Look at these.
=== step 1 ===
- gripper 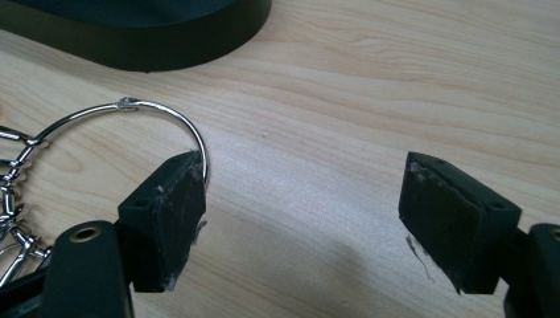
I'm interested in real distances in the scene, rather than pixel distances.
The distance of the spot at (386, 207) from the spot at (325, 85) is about 8 cm.
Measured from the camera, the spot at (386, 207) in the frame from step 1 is 14 cm away.
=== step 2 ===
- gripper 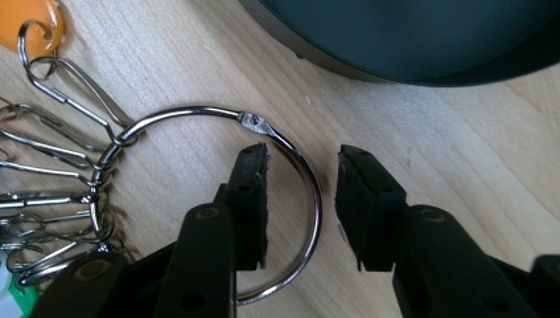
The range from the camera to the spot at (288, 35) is 8 cm.
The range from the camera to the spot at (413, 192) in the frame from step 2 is 12 cm.
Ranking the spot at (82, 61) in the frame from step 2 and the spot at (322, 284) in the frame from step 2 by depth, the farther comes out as the spot at (322, 284) in the frame from step 2.
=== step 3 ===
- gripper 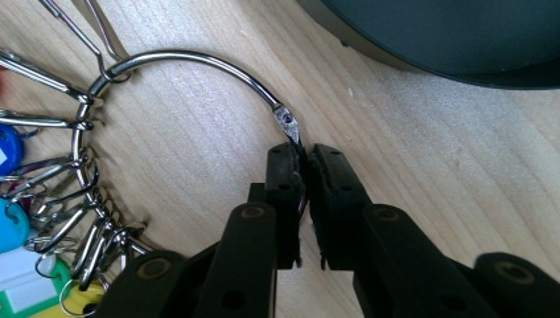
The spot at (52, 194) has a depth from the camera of 11 cm.
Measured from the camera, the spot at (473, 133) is 10 cm away.
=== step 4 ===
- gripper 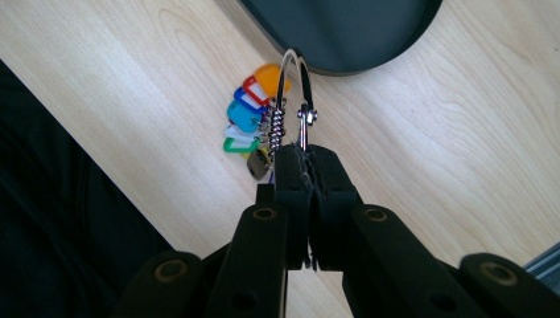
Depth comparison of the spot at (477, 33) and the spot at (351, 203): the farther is the spot at (477, 33).
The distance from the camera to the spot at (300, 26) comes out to 25 cm.
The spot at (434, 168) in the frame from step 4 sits 27 cm from the camera.
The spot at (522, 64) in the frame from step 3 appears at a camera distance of 9 cm.
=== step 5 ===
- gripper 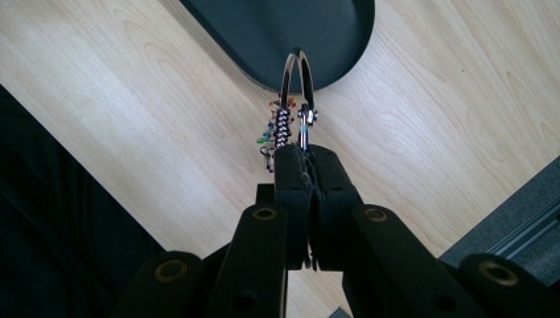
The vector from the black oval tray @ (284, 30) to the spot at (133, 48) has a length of 16 cm.
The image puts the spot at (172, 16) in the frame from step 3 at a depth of 9 cm.
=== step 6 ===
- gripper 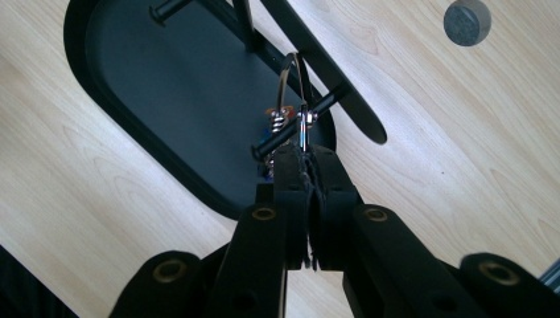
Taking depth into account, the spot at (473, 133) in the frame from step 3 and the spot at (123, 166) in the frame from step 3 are 13 cm apart.
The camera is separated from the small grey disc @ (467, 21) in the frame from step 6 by 30 cm.
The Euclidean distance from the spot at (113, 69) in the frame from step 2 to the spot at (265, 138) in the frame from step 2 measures 6 cm.
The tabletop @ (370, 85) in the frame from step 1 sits 17 cm from the camera.
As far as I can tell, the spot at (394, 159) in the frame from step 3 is 11 cm from the camera.
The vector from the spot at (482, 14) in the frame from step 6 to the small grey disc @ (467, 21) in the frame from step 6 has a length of 2 cm.
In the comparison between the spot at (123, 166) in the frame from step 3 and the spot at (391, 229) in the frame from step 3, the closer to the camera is the spot at (391, 229) in the frame from step 3.
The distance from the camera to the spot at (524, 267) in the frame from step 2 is 14 cm.
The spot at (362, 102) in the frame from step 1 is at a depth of 17 cm.
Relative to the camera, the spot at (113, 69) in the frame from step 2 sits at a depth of 10 cm.
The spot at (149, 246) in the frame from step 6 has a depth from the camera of 31 cm.
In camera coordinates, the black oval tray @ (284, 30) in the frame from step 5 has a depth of 31 cm.
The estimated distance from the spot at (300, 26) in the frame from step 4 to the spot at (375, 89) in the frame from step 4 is 9 cm.
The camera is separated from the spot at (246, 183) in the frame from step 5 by 32 cm.
